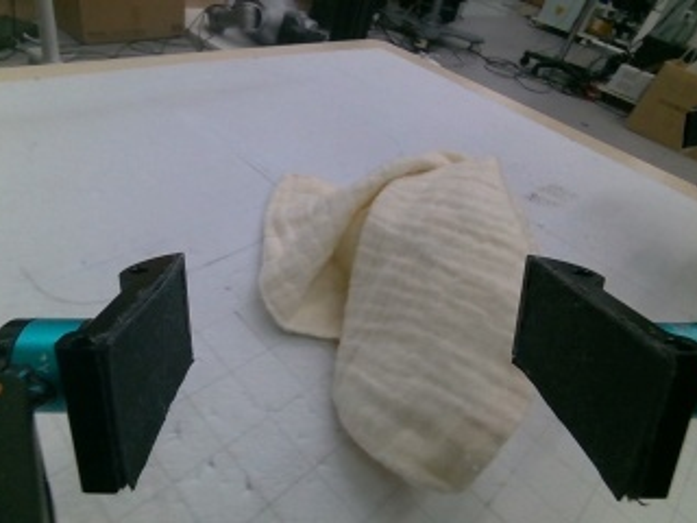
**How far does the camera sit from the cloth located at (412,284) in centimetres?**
17.3

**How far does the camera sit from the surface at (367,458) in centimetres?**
16.8

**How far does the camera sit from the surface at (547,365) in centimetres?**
9.4

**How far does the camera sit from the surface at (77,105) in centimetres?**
30.5

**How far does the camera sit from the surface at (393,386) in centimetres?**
15.8

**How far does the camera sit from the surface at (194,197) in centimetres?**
25.9

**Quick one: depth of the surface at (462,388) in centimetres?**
14.9

